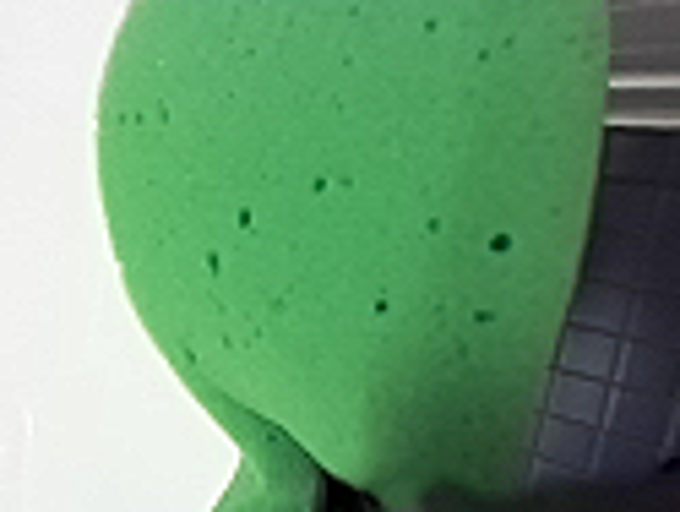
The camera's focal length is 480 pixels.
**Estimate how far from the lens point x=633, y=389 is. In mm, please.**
509

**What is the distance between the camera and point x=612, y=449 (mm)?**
519

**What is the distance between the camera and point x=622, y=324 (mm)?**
514

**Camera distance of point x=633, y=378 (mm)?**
509

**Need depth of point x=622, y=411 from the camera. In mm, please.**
514

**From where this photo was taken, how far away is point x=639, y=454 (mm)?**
507

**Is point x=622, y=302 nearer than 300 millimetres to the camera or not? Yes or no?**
No.

